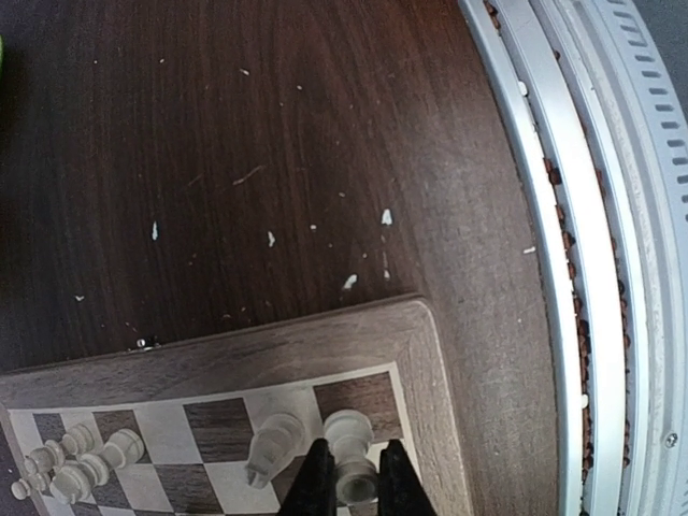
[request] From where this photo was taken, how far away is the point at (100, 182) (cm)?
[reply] 16.9cm.
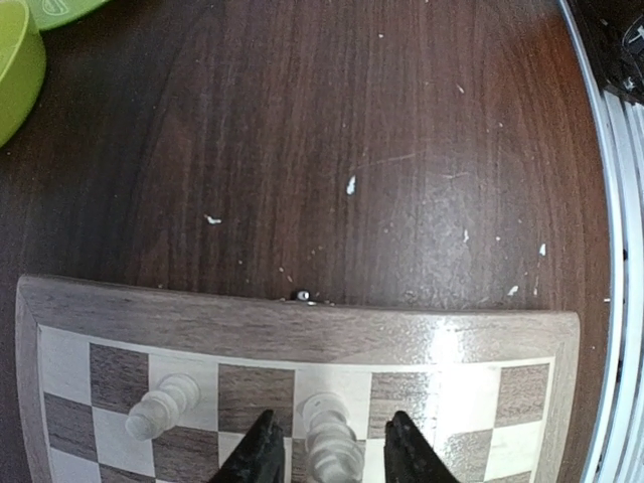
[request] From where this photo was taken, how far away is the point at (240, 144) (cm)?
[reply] 16.0cm.
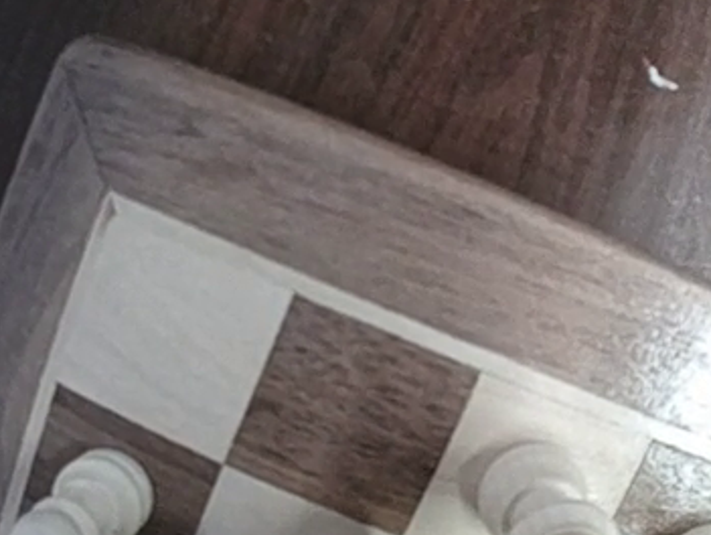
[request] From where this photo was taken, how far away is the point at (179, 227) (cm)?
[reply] 10.2cm.
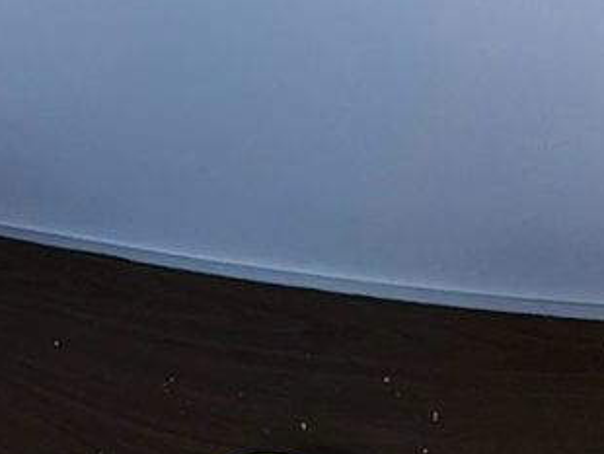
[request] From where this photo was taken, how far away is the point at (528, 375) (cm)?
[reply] 56.8cm.
